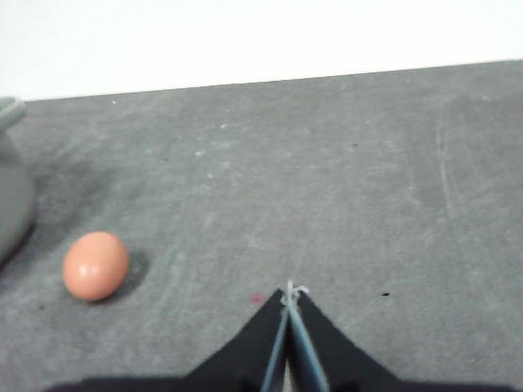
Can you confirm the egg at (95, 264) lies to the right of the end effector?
no
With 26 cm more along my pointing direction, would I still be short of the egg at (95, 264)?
no
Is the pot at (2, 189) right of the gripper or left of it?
Should be left.
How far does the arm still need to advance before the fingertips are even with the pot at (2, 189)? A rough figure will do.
Roughly 8 in ahead of the tips.
